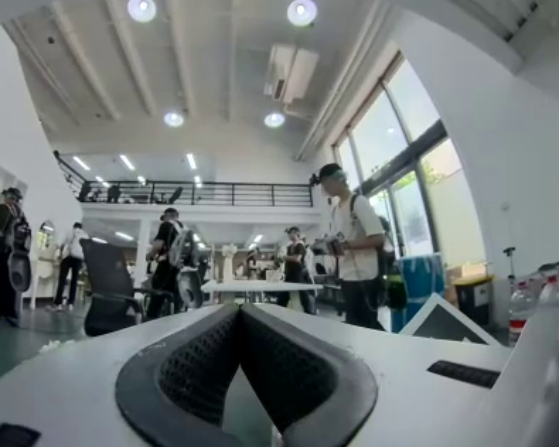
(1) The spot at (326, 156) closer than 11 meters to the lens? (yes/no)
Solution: Yes
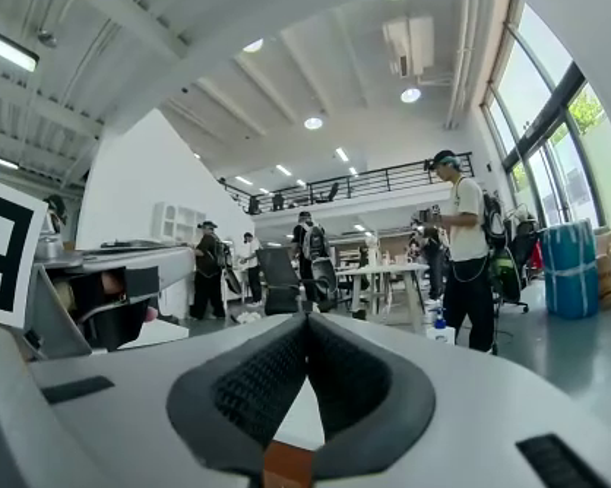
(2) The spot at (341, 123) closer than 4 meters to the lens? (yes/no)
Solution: No
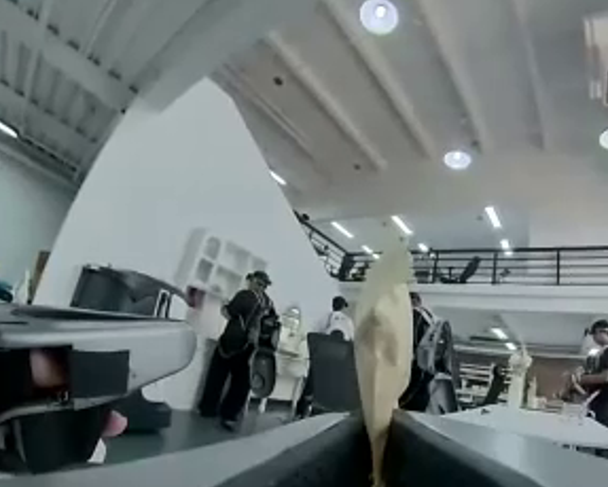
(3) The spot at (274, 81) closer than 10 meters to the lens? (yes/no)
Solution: Yes
